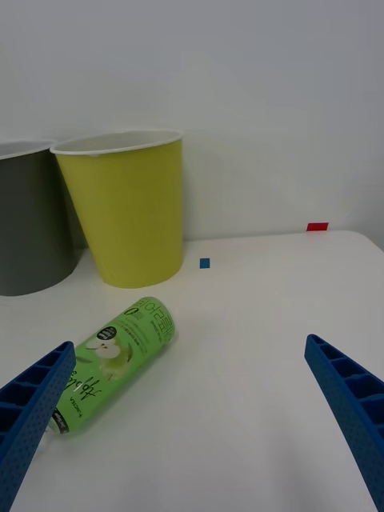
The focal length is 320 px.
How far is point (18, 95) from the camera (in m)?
0.54
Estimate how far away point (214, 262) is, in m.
0.58
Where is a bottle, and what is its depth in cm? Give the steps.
Location: (108, 360)
Endpoints: (83, 342), (125, 384)
Apparent size = √((125 − 83)² + (384 − 342)²) = 59 px
True size ≈ 6.3 cm
Distance from the camera = focal length × true size / apparent size = 320 × 6.3 / 59 = 34.2 cm
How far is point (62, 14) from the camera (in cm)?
48.5
